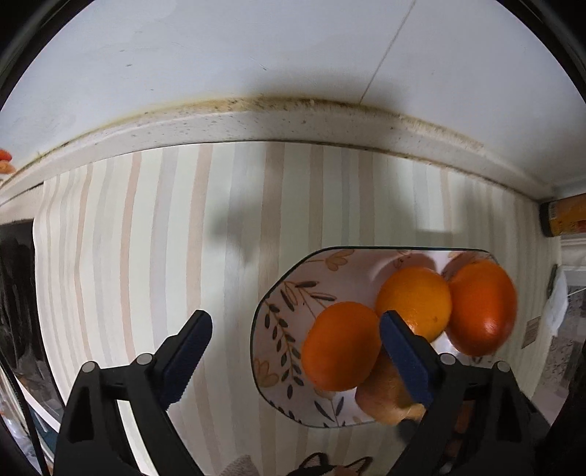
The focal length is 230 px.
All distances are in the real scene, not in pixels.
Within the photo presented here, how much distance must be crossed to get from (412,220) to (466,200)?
0.09 meters

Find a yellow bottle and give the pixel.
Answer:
(564,216)

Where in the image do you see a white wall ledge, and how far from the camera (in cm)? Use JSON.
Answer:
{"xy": [256, 125], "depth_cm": 15.7}

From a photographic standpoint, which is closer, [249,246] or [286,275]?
[286,275]

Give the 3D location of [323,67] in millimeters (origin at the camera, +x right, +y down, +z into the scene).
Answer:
(18, -113, 106)

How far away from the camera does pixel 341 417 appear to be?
15.3cm

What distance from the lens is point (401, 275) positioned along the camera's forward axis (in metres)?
0.14

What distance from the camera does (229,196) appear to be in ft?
0.58

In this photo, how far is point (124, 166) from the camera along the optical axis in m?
0.17

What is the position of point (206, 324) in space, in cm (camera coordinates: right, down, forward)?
(-4.3, 3.7, 10.1)

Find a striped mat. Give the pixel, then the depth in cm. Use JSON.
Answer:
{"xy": [146, 238], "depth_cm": 17.2}

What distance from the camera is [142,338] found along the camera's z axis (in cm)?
16.7

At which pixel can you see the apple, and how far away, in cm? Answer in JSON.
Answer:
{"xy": [385, 399], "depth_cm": 11.9}

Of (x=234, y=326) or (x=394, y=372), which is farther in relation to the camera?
(x=234, y=326)

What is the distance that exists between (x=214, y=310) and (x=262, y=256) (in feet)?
0.20

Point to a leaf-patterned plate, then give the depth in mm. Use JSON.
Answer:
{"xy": [278, 322], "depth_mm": 160}

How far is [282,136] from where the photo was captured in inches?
6.90

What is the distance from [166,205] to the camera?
0.17 m

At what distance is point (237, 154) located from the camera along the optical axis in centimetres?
17.9

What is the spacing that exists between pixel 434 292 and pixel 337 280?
7.3 centimetres

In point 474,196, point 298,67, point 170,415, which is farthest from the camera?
point 474,196

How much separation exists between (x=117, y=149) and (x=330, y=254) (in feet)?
0.75
